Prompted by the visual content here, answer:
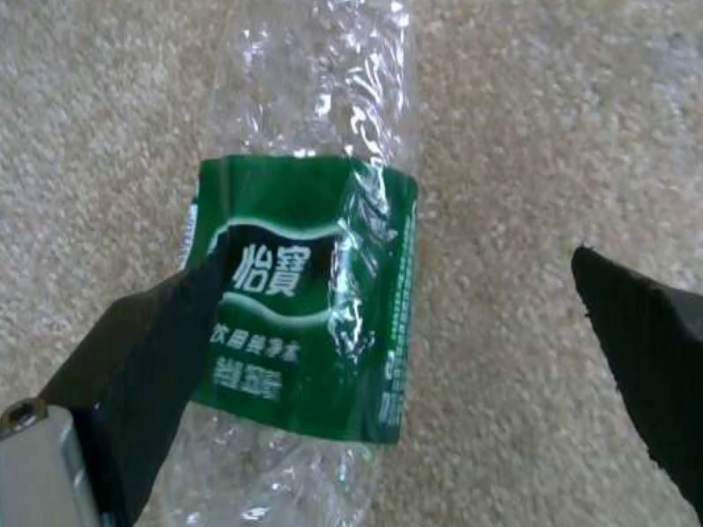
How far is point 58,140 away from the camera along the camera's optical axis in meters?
0.19

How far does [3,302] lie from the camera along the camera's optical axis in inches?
7.10

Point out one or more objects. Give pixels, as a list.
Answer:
- bottle (305, 275)

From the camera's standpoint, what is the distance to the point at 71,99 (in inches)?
7.47

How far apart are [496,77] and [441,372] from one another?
91 mm

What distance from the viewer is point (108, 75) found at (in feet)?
0.62

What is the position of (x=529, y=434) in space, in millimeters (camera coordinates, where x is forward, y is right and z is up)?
(149, 64, -46)

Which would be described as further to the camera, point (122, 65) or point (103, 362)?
point (122, 65)

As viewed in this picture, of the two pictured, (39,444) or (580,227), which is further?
(580,227)

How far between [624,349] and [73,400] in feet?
0.37

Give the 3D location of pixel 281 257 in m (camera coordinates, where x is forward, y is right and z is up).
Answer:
(0.133, -0.021, 0.001)

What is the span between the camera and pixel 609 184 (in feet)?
0.52

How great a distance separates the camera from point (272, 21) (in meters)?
0.16

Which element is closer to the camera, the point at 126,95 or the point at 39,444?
the point at 39,444

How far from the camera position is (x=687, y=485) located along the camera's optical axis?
0.08 meters

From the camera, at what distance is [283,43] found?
15.1 cm

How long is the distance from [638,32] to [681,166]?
1.75 inches

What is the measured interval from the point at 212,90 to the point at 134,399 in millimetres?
120
